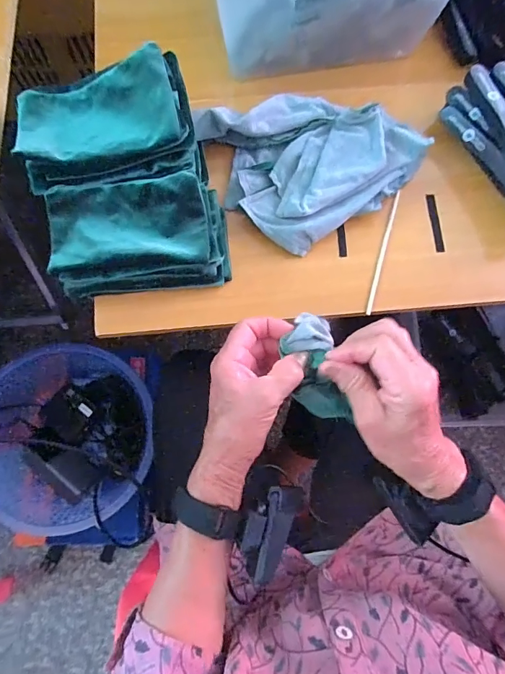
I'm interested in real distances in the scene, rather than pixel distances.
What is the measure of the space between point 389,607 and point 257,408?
0.192 m

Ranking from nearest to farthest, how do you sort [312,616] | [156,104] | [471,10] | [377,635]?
[377,635]
[312,616]
[156,104]
[471,10]

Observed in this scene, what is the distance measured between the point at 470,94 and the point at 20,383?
0.746 m

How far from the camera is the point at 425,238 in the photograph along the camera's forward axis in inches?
18.81

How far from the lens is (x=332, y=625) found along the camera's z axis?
322 mm

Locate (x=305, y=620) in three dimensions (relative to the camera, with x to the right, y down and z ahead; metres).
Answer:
(0.044, 0.233, 0.336)

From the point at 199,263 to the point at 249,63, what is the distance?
0.901 ft

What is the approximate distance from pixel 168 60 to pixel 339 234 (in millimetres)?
255

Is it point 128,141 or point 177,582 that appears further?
point 128,141

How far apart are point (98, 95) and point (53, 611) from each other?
3.046ft

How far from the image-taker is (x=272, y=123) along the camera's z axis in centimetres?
46.9

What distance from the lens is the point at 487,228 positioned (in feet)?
1.756

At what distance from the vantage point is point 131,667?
1.012 feet

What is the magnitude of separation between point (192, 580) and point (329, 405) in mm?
175

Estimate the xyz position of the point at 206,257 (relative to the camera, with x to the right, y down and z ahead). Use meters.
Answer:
(-0.047, -0.082, 0.421)

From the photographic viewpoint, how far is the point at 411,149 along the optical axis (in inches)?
18.44

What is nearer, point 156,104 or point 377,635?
point 377,635

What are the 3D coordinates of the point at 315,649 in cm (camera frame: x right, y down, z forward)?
(4.8, 23.8, 31.1)

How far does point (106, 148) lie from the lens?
397 mm

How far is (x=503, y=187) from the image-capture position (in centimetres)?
47.2

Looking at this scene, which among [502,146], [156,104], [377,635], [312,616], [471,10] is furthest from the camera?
[471,10]

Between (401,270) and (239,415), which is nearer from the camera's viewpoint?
(239,415)

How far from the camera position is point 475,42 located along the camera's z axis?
512mm
